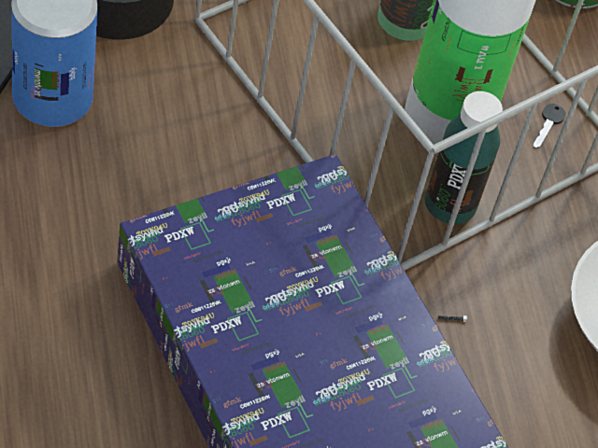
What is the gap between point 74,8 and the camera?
1.42 m

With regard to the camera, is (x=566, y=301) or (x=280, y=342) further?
(x=566, y=301)

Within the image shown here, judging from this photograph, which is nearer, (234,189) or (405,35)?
(234,189)

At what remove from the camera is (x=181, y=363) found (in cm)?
135.0

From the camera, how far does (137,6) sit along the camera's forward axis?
5.025ft

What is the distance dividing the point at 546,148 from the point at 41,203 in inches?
16.84

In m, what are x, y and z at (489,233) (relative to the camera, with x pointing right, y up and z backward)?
(0.155, -0.008, -1.495)

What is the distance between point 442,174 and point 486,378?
0.547ft

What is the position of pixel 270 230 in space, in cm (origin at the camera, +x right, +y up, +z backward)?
(-2.2, -0.5, -140.2)

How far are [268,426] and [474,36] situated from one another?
348mm

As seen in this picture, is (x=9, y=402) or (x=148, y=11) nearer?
(x=9, y=402)

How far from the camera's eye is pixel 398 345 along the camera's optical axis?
4.453 feet

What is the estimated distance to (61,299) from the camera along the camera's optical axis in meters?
1.41

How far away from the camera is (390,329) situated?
136.5cm

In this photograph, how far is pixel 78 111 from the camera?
1.49 meters

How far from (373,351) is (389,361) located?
0.046 ft

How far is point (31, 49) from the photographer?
142.1 cm

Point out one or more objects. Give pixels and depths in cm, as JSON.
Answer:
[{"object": "bottle", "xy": [460, 160], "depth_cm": 142.8}, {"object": "can", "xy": [53, 59], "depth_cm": 142.5}]
